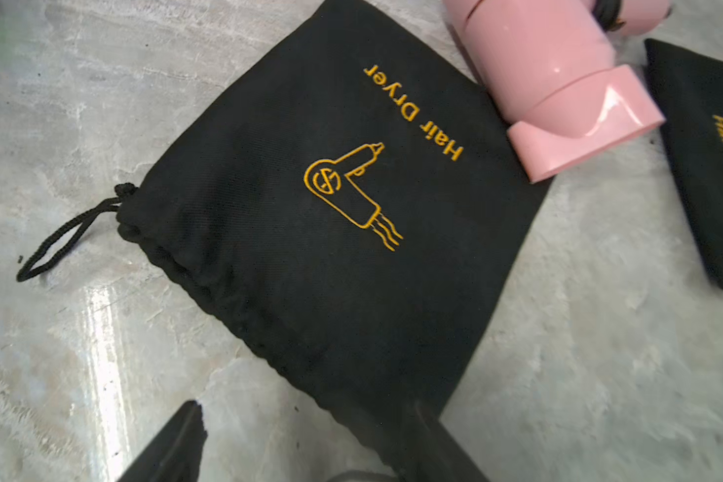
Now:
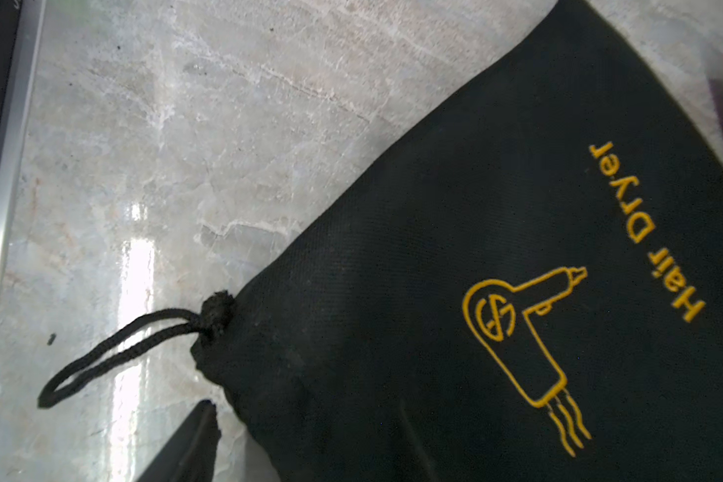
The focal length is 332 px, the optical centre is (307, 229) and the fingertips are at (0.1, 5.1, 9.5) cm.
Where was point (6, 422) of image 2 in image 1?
out of view
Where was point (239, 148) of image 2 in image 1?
[136, 119]
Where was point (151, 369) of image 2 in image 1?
[97, 263]
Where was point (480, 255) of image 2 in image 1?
[308, 147]
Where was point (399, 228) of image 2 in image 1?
[245, 141]
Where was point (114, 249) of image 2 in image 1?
[56, 196]
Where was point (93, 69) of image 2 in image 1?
[22, 91]
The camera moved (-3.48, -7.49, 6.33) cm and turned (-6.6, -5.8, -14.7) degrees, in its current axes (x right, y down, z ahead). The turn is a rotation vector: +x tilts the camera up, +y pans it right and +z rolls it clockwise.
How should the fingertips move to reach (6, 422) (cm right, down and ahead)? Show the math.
Match in image 1: out of view, so can't triangulate
Depth by eye: about 10.9 cm
Right of the camera: about -9.9 cm
Down from the camera: about 5.9 cm
From the fingertips = (right, down, depth) - fingertips = (-9.9, 5.9, 10.9) - (0.1, 5.1, 9.5) = (-10.0, 0.8, 1.4) cm
Is that point where the fingertips would close? no
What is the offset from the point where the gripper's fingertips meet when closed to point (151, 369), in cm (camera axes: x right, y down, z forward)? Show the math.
Match in image 1: (97, 263)
Lens distortion: small
Without the rotation = (97, 263) rotated by (6.6, 5.8, 14.7) degrees = (144, 177)
Shift in y = 177 - 369 = -192 px
Pixels from centre = 177 - 229 = -52 px
Depth = (focal length * move down - pixels from centre * move ahead) / shift = (332 * (-7.49) - (-52) * 6.33) / (-192) = (-2486.68 - (-329.16)) / (-192) = -2157.52 / (-192) = 11.2 cm
Right of the camera: about -5.2 cm
Down from the camera: about 4.4 cm
From the fingertips = (right, down, depth) - fingertips = (-5.2, 4.4, 11.2) - (0.1, 5.1, 9.5) = (-5.3, -0.7, 1.7) cm
Is that point where the fingertips would close? no
